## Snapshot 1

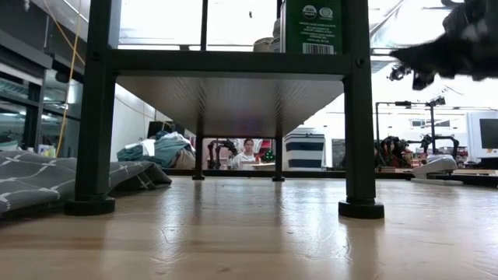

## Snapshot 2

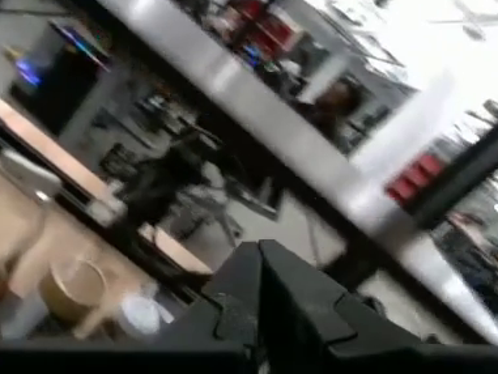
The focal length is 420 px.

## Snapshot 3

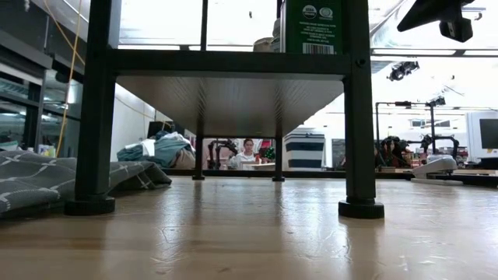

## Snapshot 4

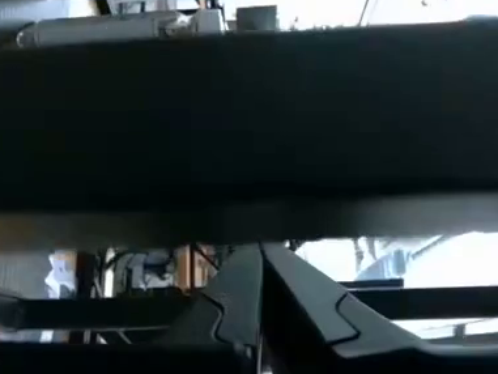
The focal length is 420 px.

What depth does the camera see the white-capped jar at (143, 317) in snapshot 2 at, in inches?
27.1

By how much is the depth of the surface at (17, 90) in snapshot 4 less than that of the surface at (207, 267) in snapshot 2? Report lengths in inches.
34.3

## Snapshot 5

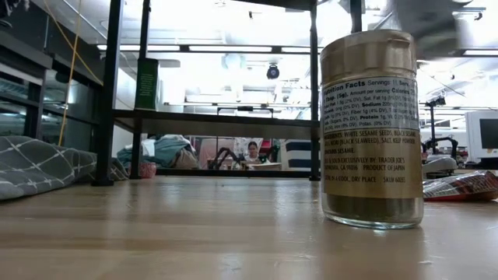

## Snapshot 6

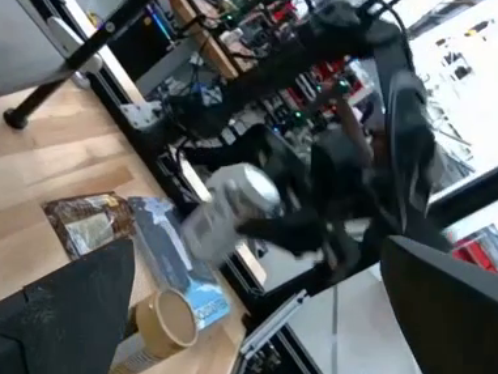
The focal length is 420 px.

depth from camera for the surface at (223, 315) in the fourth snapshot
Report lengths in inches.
2.6

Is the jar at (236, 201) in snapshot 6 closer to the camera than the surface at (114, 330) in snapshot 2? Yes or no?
Yes

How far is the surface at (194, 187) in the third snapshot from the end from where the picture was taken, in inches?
2.1

